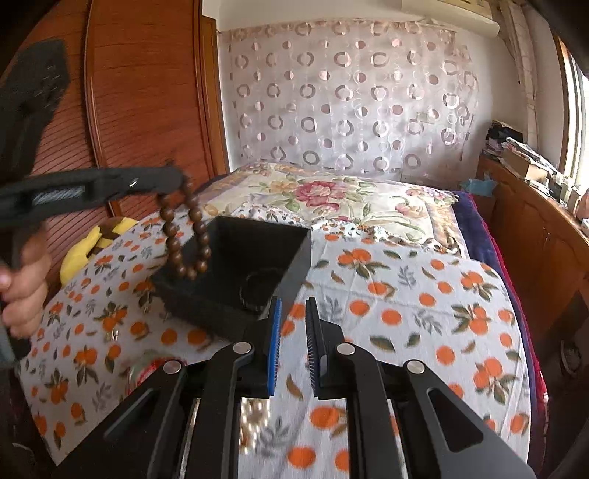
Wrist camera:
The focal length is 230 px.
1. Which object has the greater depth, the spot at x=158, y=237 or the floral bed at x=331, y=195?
the floral bed at x=331, y=195
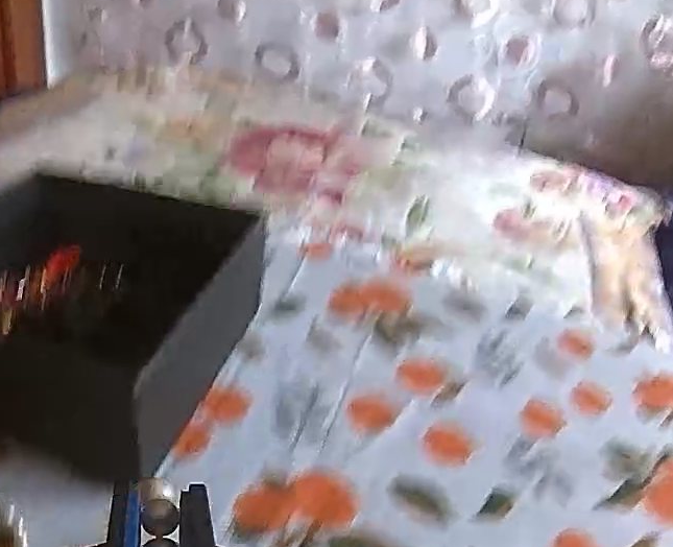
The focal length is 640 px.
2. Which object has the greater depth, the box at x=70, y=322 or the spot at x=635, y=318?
the spot at x=635, y=318
